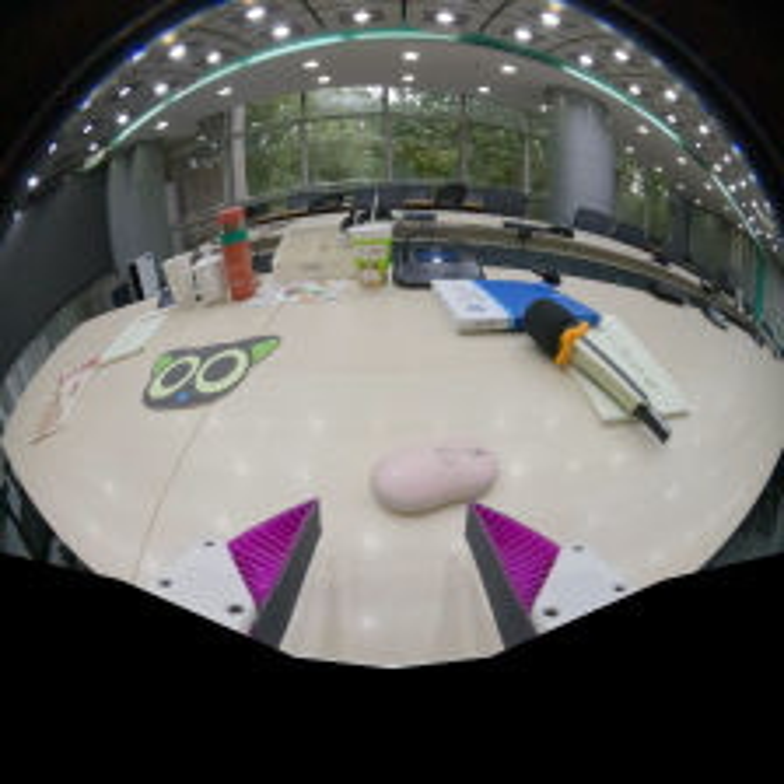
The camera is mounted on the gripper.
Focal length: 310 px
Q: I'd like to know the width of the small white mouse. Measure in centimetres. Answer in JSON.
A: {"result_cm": 4.7}
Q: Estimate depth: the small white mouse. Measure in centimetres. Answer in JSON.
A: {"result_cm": 22.5}
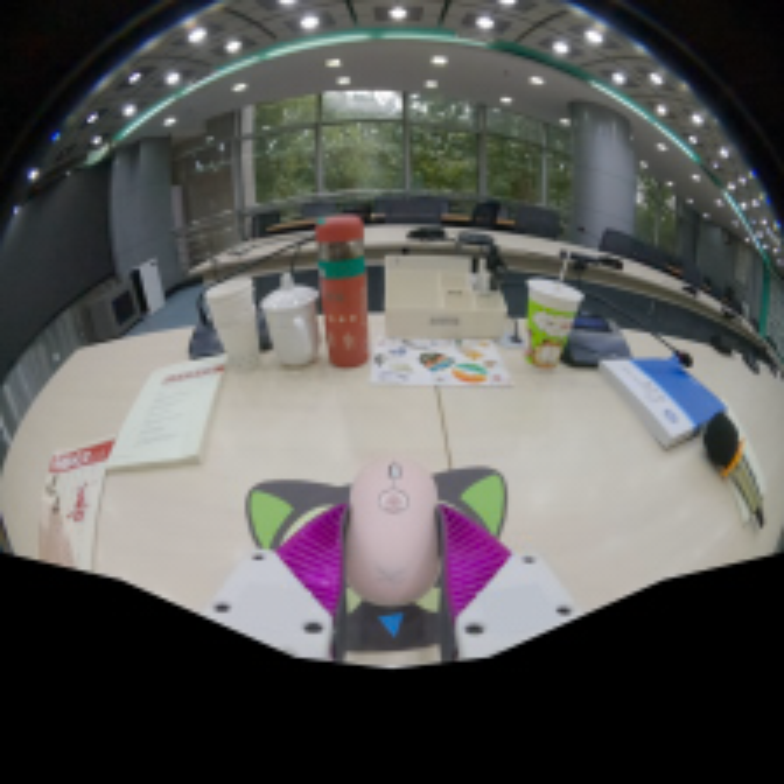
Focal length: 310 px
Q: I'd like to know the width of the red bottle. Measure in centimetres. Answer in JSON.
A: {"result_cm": 5.8}
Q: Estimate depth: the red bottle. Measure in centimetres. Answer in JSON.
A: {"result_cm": 35.7}
